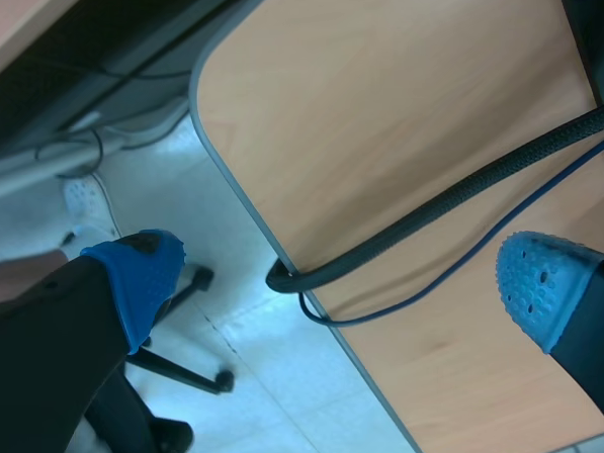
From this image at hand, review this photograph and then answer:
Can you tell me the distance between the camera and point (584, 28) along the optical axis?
0.230 metres

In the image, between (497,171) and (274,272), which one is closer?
(497,171)

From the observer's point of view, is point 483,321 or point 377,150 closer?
point 377,150

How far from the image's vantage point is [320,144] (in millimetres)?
295

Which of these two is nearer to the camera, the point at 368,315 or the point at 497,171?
the point at 497,171

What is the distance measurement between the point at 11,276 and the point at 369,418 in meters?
1.123

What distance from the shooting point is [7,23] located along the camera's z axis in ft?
0.986

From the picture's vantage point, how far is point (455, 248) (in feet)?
1.001

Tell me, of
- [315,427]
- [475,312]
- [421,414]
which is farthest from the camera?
[315,427]

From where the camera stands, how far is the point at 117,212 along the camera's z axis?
3.899 ft

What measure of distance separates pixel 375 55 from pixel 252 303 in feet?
3.481

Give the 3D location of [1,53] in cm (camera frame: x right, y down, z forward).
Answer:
(-23.9, -13.8, 31.6)

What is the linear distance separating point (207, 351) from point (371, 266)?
1152 millimetres

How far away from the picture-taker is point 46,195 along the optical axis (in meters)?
1.190

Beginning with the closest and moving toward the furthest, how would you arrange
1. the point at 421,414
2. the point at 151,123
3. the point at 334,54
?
the point at 334,54
the point at 421,414
the point at 151,123

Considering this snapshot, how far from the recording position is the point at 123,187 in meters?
1.160

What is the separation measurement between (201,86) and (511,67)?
0.693ft

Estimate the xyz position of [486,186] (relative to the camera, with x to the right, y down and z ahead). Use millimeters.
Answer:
(119, -26, 256)

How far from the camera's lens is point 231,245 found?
1192 mm

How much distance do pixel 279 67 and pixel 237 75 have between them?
0.031 meters

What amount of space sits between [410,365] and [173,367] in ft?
3.340

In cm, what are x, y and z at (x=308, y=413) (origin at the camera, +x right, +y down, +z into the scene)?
(2.1, 65.2, 137.4)

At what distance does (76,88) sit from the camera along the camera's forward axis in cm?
50.8
